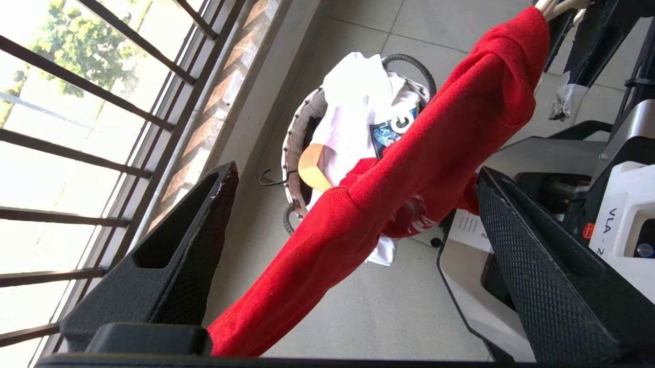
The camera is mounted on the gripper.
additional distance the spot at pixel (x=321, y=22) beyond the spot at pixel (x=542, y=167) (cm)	44.4
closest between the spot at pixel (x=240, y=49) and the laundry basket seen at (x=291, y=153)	laundry basket seen at (x=291, y=153)
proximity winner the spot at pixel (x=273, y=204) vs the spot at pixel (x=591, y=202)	spot at pixel (x=591, y=202)
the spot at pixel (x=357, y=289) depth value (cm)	100.5
